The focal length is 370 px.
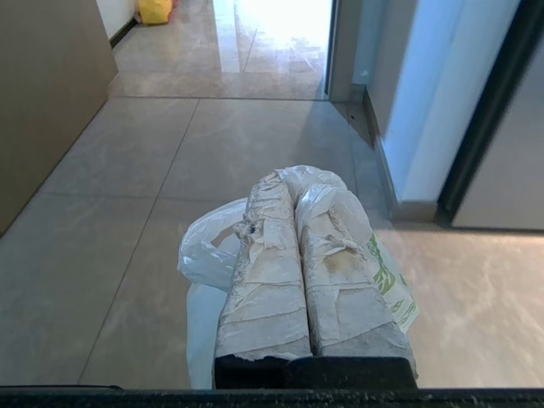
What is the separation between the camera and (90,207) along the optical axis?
1100mm

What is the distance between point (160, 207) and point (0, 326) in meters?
0.49

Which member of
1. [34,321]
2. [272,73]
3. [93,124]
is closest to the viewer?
[34,321]

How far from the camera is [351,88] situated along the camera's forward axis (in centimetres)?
148.1

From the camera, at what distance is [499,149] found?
2.701 ft

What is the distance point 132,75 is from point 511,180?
1608 mm

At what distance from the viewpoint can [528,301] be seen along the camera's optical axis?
864 millimetres

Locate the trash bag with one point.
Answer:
[212, 255]

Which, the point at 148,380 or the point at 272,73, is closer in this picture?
the point at 148,380

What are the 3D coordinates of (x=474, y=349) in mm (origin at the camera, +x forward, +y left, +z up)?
(785, -426, -308)

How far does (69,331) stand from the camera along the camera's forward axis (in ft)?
2.68

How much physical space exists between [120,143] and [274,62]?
2.867 ft

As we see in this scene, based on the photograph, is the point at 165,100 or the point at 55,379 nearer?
the point at 55,379

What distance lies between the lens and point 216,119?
4.725 feet

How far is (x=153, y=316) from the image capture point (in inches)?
33.12

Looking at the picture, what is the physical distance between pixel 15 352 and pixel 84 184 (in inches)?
21.95

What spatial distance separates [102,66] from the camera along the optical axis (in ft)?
5.02

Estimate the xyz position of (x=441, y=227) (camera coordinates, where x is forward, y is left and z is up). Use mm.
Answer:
(1027, -464, -65)
